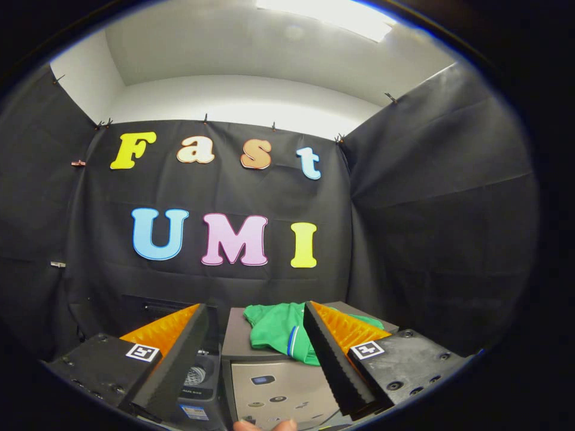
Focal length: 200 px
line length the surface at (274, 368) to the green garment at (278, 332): 95 mm
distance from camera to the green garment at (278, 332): 339 mm
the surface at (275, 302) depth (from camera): 976 mm
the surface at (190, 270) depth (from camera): 873 mm
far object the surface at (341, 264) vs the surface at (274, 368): the surface at (341, 264)
